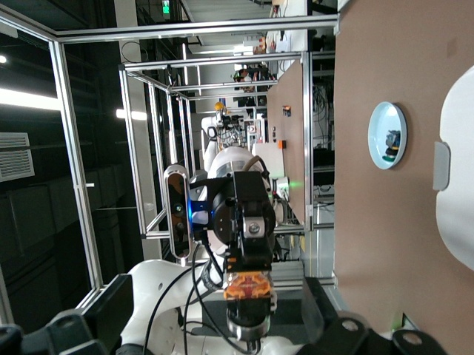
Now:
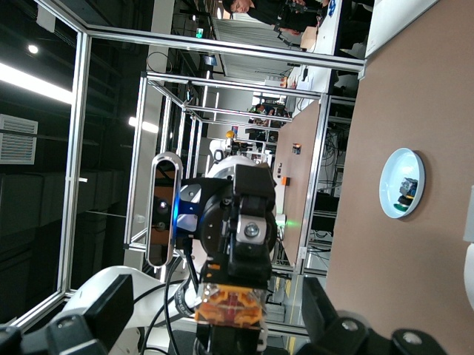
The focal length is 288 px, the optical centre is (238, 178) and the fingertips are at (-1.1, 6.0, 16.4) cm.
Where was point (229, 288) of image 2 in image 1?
[245, 273]
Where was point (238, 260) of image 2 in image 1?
[248, 253]
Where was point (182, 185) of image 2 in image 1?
[191, 188]
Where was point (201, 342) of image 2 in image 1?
[232, 310]
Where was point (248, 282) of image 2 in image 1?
[257, 267]
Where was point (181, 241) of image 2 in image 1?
[198, 234]
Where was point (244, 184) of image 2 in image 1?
[242, 192]
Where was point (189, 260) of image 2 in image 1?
[208, 249]
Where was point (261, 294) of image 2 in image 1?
[267, 274]
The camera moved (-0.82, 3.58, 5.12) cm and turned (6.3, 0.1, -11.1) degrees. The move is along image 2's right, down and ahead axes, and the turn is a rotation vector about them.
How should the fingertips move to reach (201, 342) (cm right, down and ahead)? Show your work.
Same point in image 1: (232, 310)
Lens distortion: small, but there's too little parallax to triangulate reliably
Depth by eye: about 15.2 cm
Right of the camera = (x - centre x) * depth / focal length = (201 - 238) * 15.2 / 288 = -2.0 cm
Down from the camera = (y - centre y) * depth / focal length = (342 - 178) * 15.2 / 288 = 8.7 cm
From the fingertips = (right, down, depth) - fingertips = (-2.0, 8.7, 15.2) - (-1.1, 6.0, 16.4) = (-0.9, 2.7, -1.2) cm
Is that point where the fingertips would close? no
